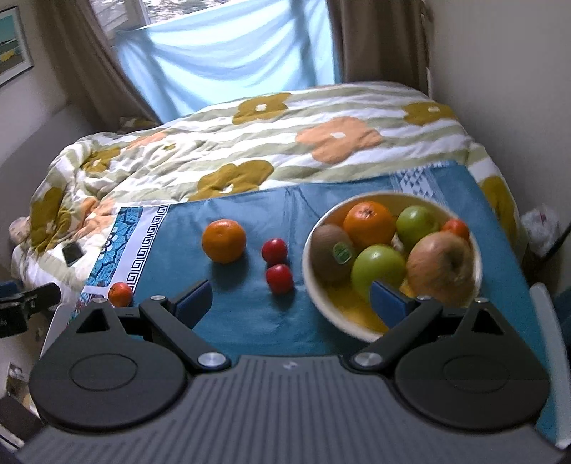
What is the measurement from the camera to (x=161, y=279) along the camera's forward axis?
34.3 centimetres

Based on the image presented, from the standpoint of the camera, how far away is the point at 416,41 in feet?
3.435

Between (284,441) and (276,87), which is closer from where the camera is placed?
(284,441)

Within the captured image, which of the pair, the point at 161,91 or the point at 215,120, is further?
the point at 161,91

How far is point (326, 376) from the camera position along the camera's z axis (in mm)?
51

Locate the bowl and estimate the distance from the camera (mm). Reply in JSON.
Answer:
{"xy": [314, 285], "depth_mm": 262}

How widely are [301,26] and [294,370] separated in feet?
5.328

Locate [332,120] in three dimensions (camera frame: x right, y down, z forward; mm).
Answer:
(166, -371, 942)

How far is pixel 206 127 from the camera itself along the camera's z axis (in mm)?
1140

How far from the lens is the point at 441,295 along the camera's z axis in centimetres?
20.3

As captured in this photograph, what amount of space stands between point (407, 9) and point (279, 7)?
693mm

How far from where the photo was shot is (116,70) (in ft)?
3.945

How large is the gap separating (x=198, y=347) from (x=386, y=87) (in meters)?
1.337

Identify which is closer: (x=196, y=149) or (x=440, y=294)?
(x=440, y=294)

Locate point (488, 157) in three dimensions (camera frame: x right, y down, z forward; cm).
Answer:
(57.6, -17.7, 59.4)

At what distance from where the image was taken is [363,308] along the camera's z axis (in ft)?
0.848

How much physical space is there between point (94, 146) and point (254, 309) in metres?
1.440

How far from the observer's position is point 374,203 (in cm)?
29.6
